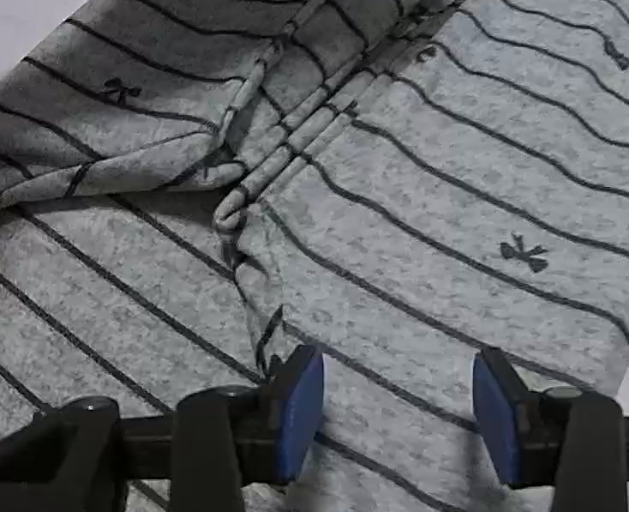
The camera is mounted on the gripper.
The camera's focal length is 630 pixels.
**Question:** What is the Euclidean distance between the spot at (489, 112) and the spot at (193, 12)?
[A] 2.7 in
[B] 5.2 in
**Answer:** [B] 5.2 in

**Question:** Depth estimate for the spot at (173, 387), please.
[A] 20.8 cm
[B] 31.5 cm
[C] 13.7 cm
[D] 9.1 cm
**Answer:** [A] 20.8 cm

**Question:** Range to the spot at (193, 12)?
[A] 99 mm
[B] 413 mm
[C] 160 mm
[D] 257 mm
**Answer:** [D] 257 mm

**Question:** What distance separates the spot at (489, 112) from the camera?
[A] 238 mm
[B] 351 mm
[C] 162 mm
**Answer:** [A] 238 mm

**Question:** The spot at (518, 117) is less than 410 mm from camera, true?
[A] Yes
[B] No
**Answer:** [A] Yes

